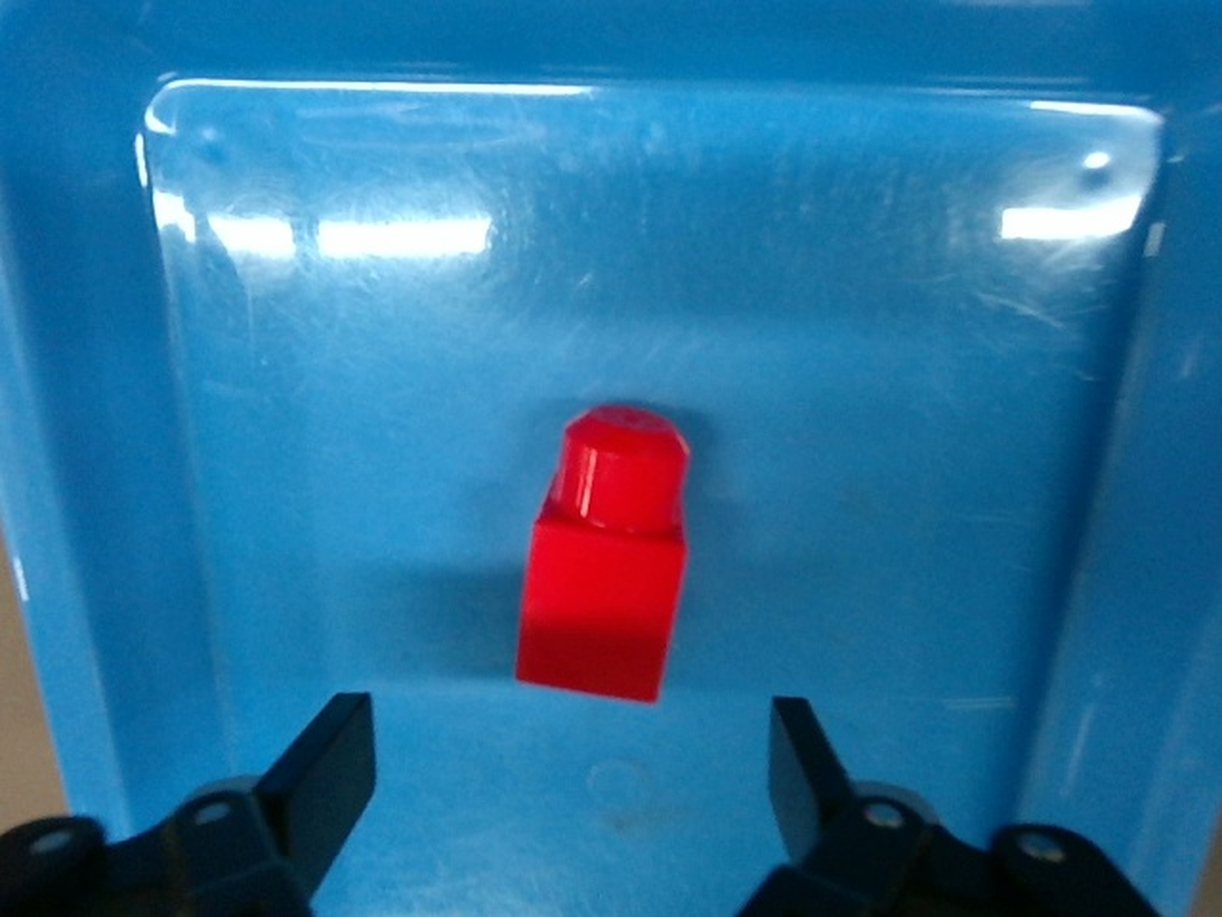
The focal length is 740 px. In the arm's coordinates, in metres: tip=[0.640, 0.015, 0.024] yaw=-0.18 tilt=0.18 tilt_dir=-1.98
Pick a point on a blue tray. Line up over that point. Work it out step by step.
Blue tray: pixel (917, 383)
Where the gripper would land: (580, 685)
Error right in the picture ≈ 0.077 m
Error up in the picture ≈ 0.077 m
Picture right, in the arm's axes = (cos(yaw), sin(yaw)) = (cos(-0.18), sin(-0.18)) = (0.984, -0.179)
Picture up, in the arm's axes = (-sin(yaw), cos(yaw)) = (0.179, 0.984)
Move = error right · picture right + error up · picture up = 0.077 · (0.984, -0.179) + 0.077 · (0.179, 0.984) = (0.090, 0.062) m
Goal = tip + move = (0.640, 0.015) + (0.090, 0.062) = (0.730, 0.077) m
Distance to move = √(0.090² + 0.062²) = 0.109 m
Lined up before the move (within 0.02 m)? 0.109 ≥ 0.02, so no
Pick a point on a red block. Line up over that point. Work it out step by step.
Red block: pixel (606, 570)
Where the gripper would land: (580, 685)
Error right in the picture ≈ 0.010 m
Error up in the picture ≈ 0.046 m
Picture right, in the arm's axes = (cos(yaw), sin(yaw)) = (cos(-0.18), sin(-0.18)) = (0.984, -0.179)
Picture up, in the arm's axes = (-sin(yaw), cos(yaw)) = (0.179, 0.984)
Move = error right · picture right + error up · picture up = 0.010 · (0.984, -0.179) + 0.046 · (0.179, 0.984) = (0.018, 0.043) m
Goal = tip + move = (0.640, 0.015) + (0.018, 0.043) = (0.658, 0.058) m
Distance to move = √(0.018² + 0.043²) = 0.047 m
Lined up before the move (within 0.02 m)? 0.047 ≥ 0.02, so no
